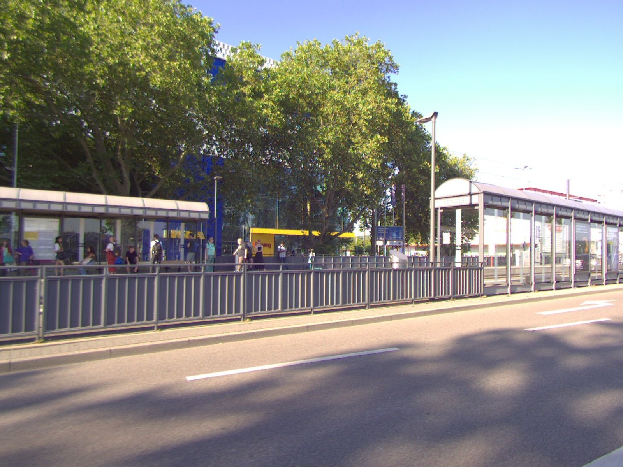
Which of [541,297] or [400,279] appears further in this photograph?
[541,297]

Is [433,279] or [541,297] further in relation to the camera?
[541,297]

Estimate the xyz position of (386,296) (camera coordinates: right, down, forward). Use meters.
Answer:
(1.67, 1.35, 8.51)

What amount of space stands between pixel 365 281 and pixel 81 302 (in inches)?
205

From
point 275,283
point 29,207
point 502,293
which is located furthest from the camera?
point 29,207

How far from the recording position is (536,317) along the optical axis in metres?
7.90

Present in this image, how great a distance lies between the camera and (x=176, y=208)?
54.7 feet

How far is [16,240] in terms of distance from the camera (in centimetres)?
1493

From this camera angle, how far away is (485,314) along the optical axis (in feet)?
27.0

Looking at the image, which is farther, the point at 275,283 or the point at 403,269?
the point at 403,269

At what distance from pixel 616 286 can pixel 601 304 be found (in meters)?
6.10

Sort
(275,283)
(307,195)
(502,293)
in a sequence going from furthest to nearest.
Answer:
(307,195) → (502,293) → (275,283)

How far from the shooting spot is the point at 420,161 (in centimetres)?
3562

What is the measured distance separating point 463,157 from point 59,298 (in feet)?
190

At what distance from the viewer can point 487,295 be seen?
10.2 meters

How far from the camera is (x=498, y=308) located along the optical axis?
354 inches

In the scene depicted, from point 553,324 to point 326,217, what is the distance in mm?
30960

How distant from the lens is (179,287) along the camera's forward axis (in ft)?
19.7

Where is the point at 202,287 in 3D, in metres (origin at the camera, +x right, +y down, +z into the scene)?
(-1.76, 0.83, 6.20)

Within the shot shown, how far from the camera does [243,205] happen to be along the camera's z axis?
31.6m

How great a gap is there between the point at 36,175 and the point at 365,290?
78.7 feet

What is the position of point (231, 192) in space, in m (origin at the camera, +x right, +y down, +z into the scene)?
(-6.69, -3.34, 32.11)

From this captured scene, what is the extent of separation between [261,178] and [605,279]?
23.9 meters
